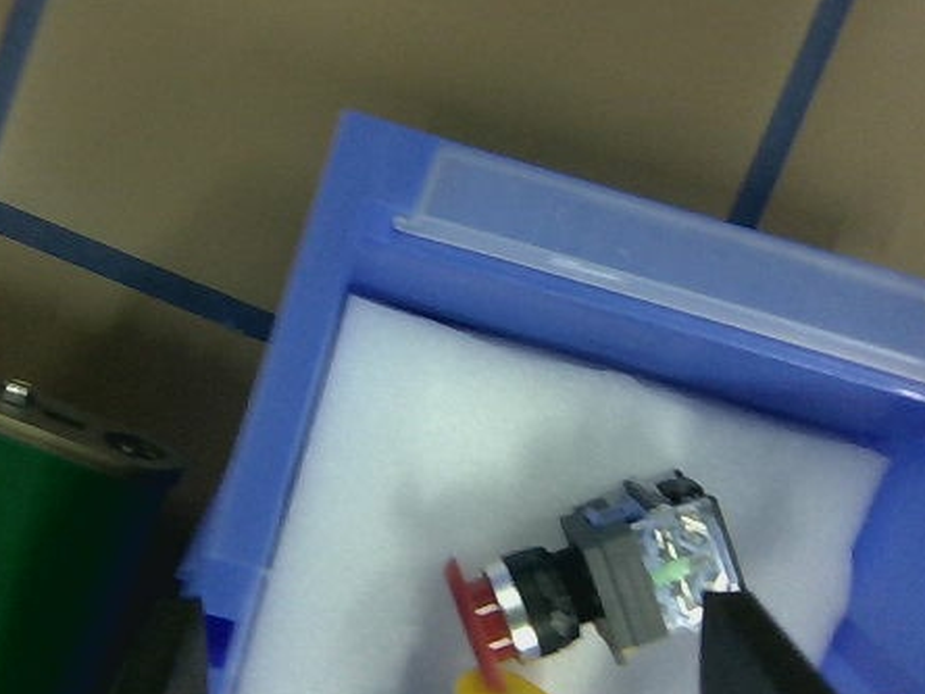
* **measured depth of the white foam located at column 453, row 444 (millimetres):** 291
* **left or right the white foam located at column 453, row 444:** right
